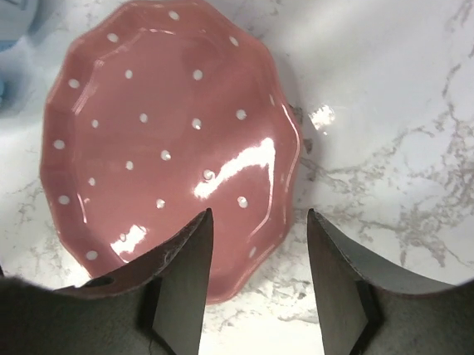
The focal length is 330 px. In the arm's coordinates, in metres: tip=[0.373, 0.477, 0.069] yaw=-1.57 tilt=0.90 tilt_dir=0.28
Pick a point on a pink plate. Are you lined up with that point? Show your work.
Pink plate: at (170, 125)
Going straight down, the gripper lands at: (281, 210)
Error right in the image ≈ -0.077 m
Error up in the image ≈ 0.052 m
Image right, in the arm's axes = (cos(yaw), sin(yaw)) = (cos(-1.57), sin(-1.57)) = (0.001, -1.000)
Image up, in the arm's axes = (-sin(yaw), cos(yaw)) = (1.000, 0.001)
Move = error right × image right + error up × image up = -0.077 × (0.001, -1.000) + 0.052 × (1.000, 0.001) = (0.052, 0.077) m
Goal = tip + move = (0.373, 0.477) + (0.052, 0.077) = (0.425, 0.554) m
Length of the move = √(0.052² + 0.077²) = 0.093 m
Lined up (within 0.02 m)? 0.093 ≥ 0.02, so no
